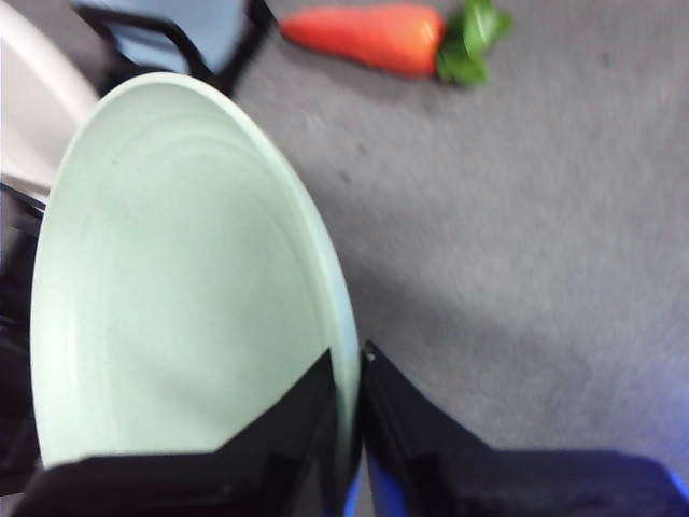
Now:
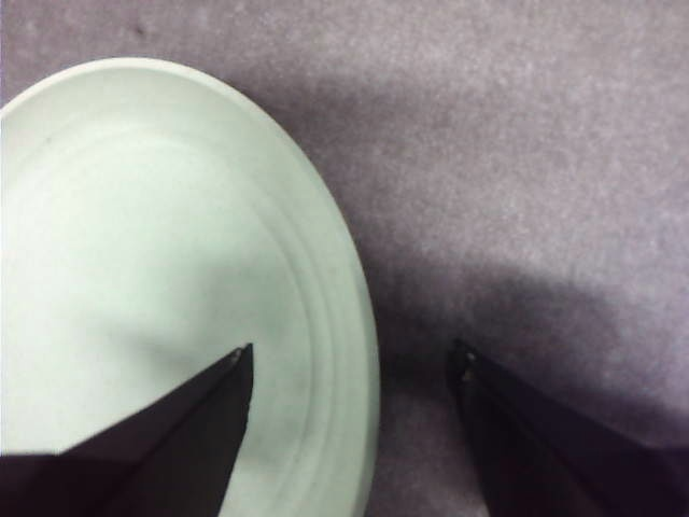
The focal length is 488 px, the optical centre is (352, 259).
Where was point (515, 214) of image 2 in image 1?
[548, 317]
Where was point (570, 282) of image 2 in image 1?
[570, 352]
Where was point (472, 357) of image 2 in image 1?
on the gripper
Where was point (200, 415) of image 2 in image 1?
on the gripper
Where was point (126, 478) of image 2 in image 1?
on the gripper
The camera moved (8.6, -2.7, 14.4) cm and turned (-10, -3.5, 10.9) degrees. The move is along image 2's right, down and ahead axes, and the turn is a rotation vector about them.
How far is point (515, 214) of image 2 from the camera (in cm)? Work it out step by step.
Same point in image 1: (548, 317)
Lens distortion: small
With the camera's turn undone = (548, 317) rotated by (10, 3.5, -10.9) degrees = (583, 190)
Parallax in x = 583 - 515 = 68 px
Pixels from centre = 583 - 352 = 231 px
Depth = (focal length · move right - pixels from centre · move ahead) / parallax = (488 · 8.6 - 231 · 14.4) / 68 = (4196.8 - 3326.4) / 68 = 870.4 / 68 = 12.8 cm
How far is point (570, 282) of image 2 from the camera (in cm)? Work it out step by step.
Same point in image 1: (570, 352)
Lens distortion: small
With the camera's turn undone = (570, 352) rotated by (10, 3.5, -10.9) degrees = (610, 221)
Parallax in y = 221 - 282 = -61 px
Pixels from centre = 221 - 259 = -38 px
Depth = (focal length · move down - pixels from centre · move ahead) / parallax = (488 · (-2.7) - (-38) · 14.4) / (-61) = (-1317.6 - (-547.2)) / (-61) = -770.4 / (-61) = 12.6 cm
